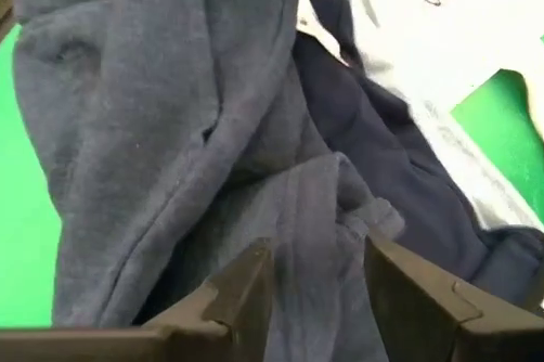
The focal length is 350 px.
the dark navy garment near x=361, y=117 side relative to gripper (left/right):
Right
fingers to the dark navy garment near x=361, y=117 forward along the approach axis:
8.8cm
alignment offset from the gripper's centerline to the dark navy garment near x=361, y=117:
Right 3.0cm; up 3.0cm
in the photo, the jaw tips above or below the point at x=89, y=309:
Above
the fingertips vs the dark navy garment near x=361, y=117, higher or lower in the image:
Lower
